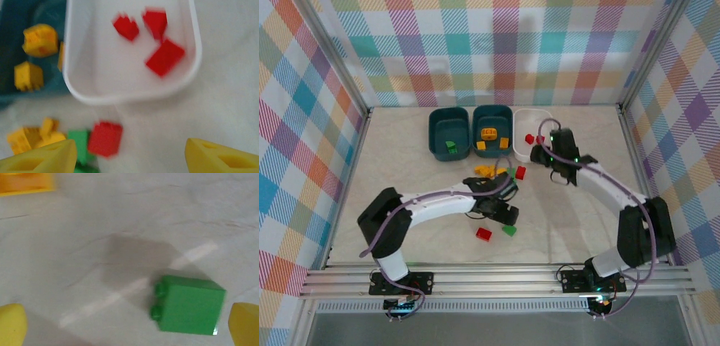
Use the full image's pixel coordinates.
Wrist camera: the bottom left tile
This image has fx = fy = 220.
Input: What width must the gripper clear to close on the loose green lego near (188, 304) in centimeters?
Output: Approximately 4.3 centimetres.
